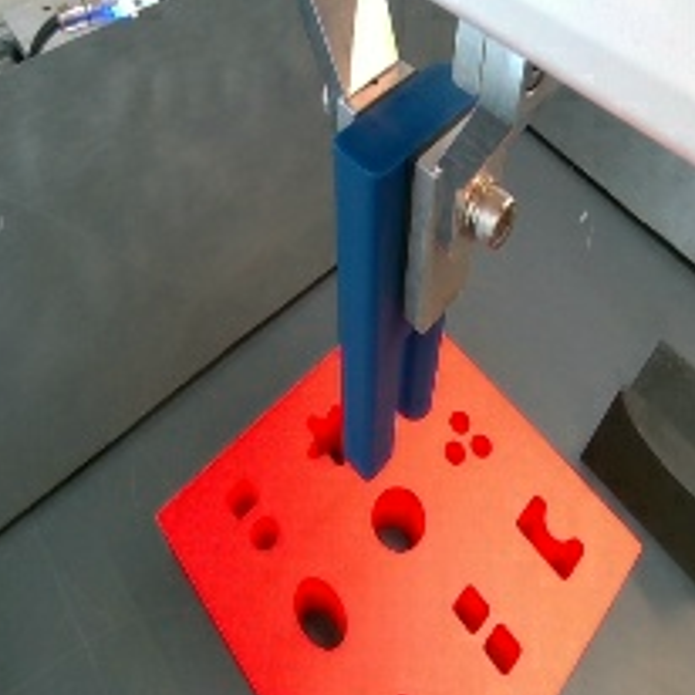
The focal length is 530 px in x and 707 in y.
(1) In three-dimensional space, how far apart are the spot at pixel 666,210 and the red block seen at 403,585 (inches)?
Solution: approximately 17.1 in
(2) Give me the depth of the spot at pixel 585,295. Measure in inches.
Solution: approximately 20.2 in
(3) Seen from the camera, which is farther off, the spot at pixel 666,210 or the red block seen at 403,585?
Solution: the spot at pixel 666,210
